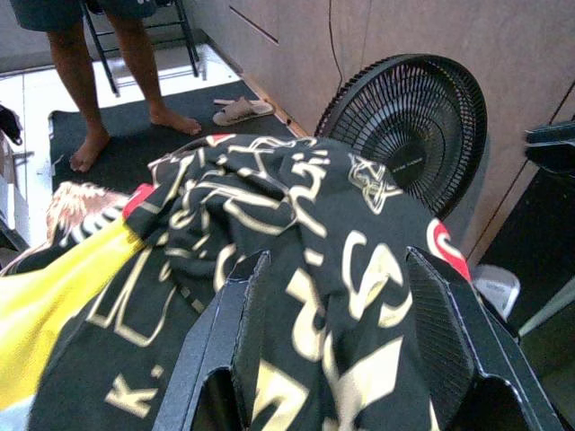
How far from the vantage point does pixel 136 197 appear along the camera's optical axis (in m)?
0.21

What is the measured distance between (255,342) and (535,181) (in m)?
0.65

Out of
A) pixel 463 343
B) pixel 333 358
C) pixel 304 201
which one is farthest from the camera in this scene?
pixel 304 201

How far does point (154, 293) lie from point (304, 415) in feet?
0.32

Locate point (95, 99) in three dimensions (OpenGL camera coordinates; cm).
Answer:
(-65.9, 38.9, -122.3)

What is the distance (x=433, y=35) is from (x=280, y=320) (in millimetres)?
734

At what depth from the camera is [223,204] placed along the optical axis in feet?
0.61

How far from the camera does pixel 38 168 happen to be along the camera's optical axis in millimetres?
1218

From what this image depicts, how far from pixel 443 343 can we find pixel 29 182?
140.4cm

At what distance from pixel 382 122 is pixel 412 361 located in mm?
459

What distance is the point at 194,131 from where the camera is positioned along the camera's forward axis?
1.38 meters

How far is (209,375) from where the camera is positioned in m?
0.07

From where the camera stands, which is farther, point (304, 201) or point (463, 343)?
point (304, 201)

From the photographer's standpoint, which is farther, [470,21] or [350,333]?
[470,21]

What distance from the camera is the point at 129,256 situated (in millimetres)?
203

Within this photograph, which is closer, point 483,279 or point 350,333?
point 350,333

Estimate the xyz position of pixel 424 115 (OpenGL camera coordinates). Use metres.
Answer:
(0.211, 0.164, -0.604)

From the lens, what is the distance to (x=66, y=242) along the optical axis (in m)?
0.23

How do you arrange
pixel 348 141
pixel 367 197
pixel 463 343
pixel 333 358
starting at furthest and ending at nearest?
pixel 348 141
pixel 367 197
pixel 333 358
pixel 463 343

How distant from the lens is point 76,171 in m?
1.21

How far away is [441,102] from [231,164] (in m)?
0.51

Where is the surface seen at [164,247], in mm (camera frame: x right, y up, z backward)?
(-70, -17, -201)

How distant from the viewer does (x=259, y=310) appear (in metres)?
0.09
